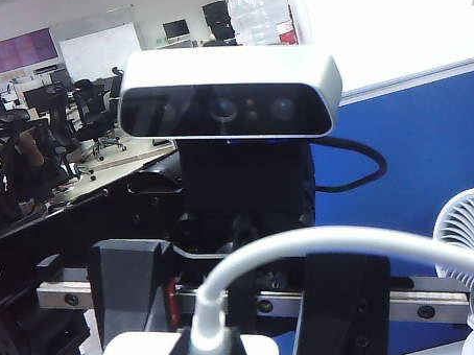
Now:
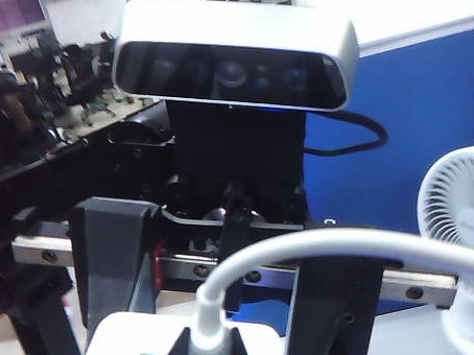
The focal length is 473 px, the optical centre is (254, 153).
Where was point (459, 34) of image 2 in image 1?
[465, 76]
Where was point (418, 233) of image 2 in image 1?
[431, 271]
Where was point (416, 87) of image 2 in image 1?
[424, 127]
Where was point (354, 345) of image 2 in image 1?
moved
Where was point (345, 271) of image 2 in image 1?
moved
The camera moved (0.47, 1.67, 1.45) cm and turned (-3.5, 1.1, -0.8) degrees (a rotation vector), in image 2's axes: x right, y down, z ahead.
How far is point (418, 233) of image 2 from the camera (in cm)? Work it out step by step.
Match in image 1: (431, 271)
Lens distortion: small
Without the rotation = (431, 271) rotated by (3.5, -1.1, 0.8) degrees = (417, 242)
Disparity in y = 242 - 233 = 9 px, too small to triangulate
Depth by eye ≈ 73.3 cm
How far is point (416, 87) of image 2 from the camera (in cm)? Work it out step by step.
Match in image 1: (424, 127)
Lens distortion: small
Without the rotation = (424, 127) rotated by (3.5, -1.1, 0.8) degrees = (415, 100)
Disparity in y = 100 - 87 = 13 px
Pixels from centre = 100 - 153 = -53 px
Depth = (focal length * move down - pixels from centre * move ahead) / disparity = (473 * 1.67 - (-53) * 1.45) / 13 = (789.91 - (-76.85)) / 13 = 866.76 / 13 = 66.7 cm
